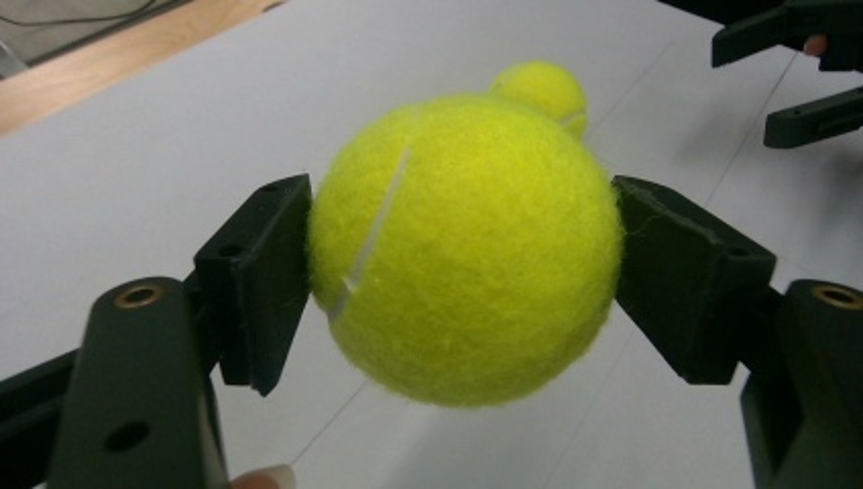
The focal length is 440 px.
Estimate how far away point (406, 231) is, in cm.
8.1
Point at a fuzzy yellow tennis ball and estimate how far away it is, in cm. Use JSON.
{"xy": [467, 247], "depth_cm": 7.9}
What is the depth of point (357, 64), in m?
0.36
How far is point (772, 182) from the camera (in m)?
0.31
